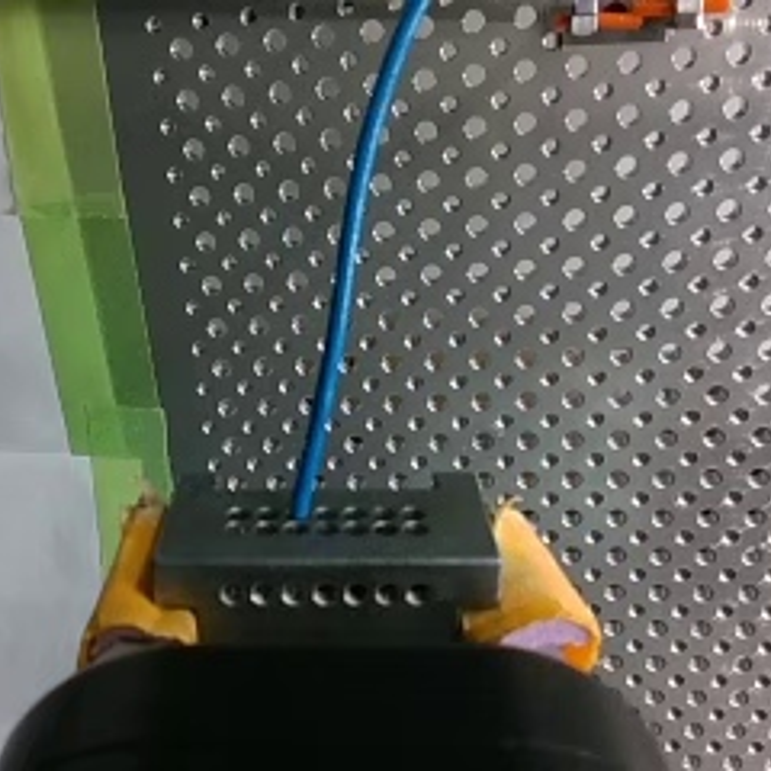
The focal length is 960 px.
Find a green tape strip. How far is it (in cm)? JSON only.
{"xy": [46, 136], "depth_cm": 42.5}
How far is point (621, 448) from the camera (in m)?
0.440
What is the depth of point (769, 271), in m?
0.401
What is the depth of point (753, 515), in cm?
44.8
